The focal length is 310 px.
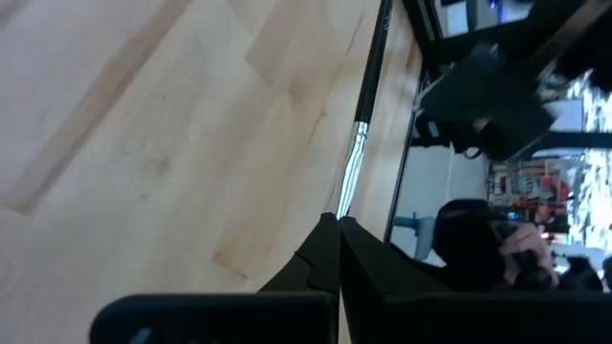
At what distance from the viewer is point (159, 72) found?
157 millimetres

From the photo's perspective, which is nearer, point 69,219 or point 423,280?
point 423,280

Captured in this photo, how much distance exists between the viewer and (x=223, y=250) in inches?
7.43

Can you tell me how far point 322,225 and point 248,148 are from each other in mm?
122

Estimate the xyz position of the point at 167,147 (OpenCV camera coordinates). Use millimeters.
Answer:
(-73, -14, 160)

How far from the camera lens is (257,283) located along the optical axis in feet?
0.695

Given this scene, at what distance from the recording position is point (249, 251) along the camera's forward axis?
20.6 centimetres

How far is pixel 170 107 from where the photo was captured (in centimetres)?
16.2

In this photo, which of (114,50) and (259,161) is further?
(259,161)

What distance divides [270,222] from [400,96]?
0.952 ft

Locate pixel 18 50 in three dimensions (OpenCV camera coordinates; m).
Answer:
(-0.108, -0.046, 0.114)

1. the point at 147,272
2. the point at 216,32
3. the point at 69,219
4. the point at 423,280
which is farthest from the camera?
the point at 216,32

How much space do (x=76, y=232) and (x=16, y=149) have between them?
0.038 meters

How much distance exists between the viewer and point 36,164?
0.118 m

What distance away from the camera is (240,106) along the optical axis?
0.200 m

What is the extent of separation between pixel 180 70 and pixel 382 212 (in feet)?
0.926

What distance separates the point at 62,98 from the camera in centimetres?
12.5
